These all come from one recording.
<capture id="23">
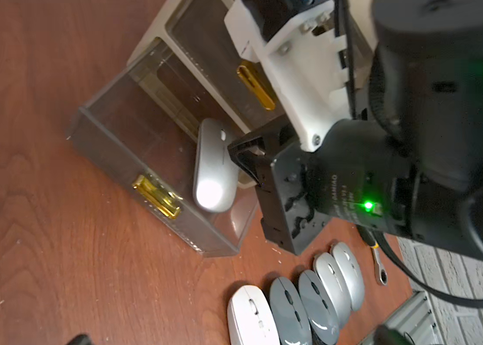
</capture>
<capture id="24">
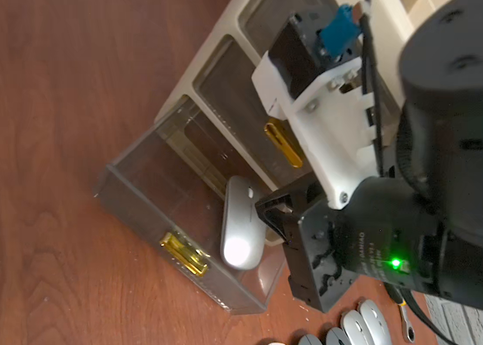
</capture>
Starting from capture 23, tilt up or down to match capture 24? Up.
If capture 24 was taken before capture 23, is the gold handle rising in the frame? Yes.
